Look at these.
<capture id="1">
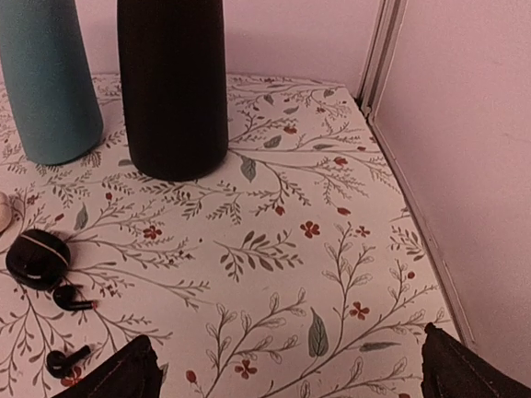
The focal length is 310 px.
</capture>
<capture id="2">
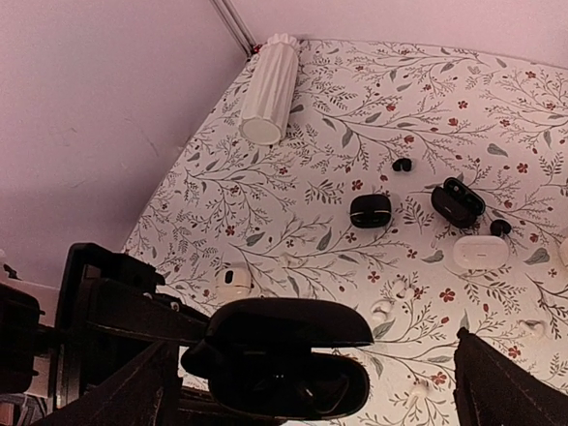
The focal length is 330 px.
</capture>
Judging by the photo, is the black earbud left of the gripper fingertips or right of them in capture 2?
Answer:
right
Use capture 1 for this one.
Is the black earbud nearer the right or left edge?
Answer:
left
